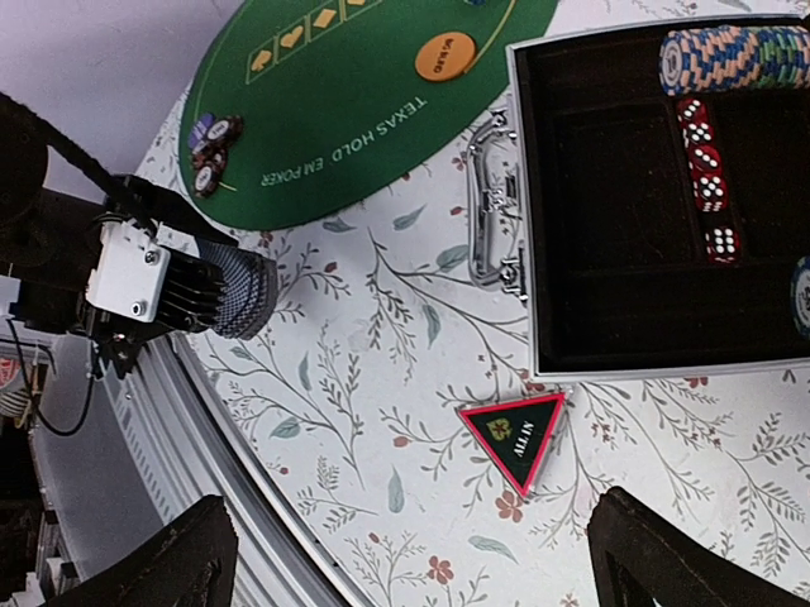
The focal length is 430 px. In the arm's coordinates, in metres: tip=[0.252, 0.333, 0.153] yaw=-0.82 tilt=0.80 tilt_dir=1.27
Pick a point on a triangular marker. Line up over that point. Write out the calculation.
Triangular marker: pixel (513, 430)
Where the gripper would land: (529, 451)
Error right in the image ≈ -0.008 m
Error up in the image ≈ 0.012 m
Image right, in the arm's axes = (cos(yaw), sin(yaw)) = (cos(-0.82), sin(-0.82)) = (0.682, -0.731)
Image up, in the arm's axes = (-sin(yaw), cos(yaw)) = (0.731, 0.682)
Move = error right × image right + error up × image up = -0.008 × (0.682, -0.731) + 0.012 × (0.731, 0.682) = (0.003, 0.014) m
Target = tip + move = (0.252, 0.333) + (0.003, 0.014) = (0.255, 0.347) m
Distance to move = √(0.003² + 0.014²) = 0.014 m
Already lined up (within 0.02 m)? 0.014 < 0.02, so yes
